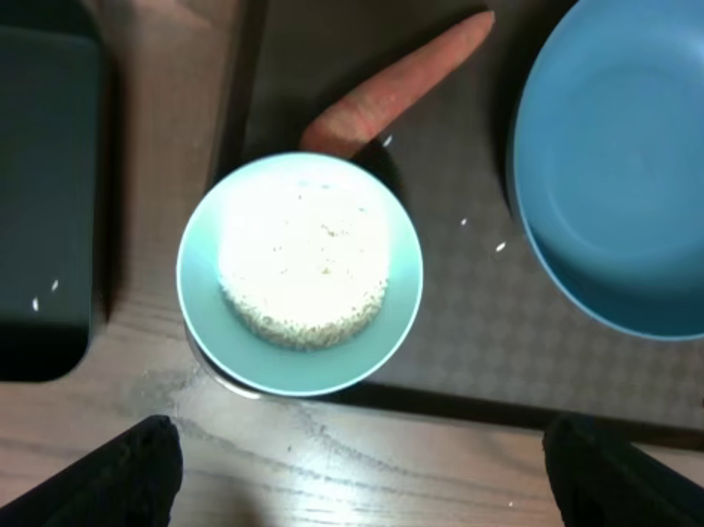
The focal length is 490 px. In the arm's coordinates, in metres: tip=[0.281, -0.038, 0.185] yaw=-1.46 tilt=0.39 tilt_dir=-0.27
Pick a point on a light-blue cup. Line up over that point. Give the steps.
Light-blue cup: at (282, 371)
Going straight down, the gripper lands at: (309, 298)
Gap right in the picture ~ -0.015 m
Gap up in the picture ~ -0.037 m
Picture right, in the arm's axes = (cos(yaw), sin(yaw)) = (cos(-1.46), sin(-1.46)) = (0.111, -0.994)
Picture up, in the arm's axes = (-sin(yaw), cos(yaw)) = (0.994, 0.111)
Move = gap right * picture right + gap up * picture up = -0.015 * (0.111, -0.994) + (-0.037) * (0.994, 0.111) = (-0.038, 0.011) m
Target = tip + move = (0.281, -0.038) + (-0.038, 0.011) = (0.243, -0.027) m
Distance to move = sqrt((-0.038)**2 + 0.011**2) = 0.040 m
Lined up already (within 0.02 m)? 0.040 >= 0.02, so no
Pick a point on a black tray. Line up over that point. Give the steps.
Black tray: at (506, 362)
Going straight down, the gripper lands at: (309, 298)
Gap right in the picture ~ 0.126 m
Gap up in the picture ~ -0.045 m
Picture right, in the arm's axes = (cos(yaw), sin(yaw)) = (cos(-1.46), sin(-1.46)) = (0.111, -0.994)
Picture up, in the arm's axes = (-sin(yaw), cos(yaw)) = (0.994, 0.111)
Move = gap right * picture right + gap up * picture up = 0.126 * (0.111, -0.994) + (-0.045) * (0.994, 0.111) = (-0.031, -0.130) m
Target = tip + move = (0.281, -0.038) + (-0.031, -0.130) = (0.250, -0.168) m
Distance to move = sqrt((-0.031)**2 + (-0.130)**2) = 0.134 m
Lined up already (within 0.02 m)? 0.134 >= 0.02, so no
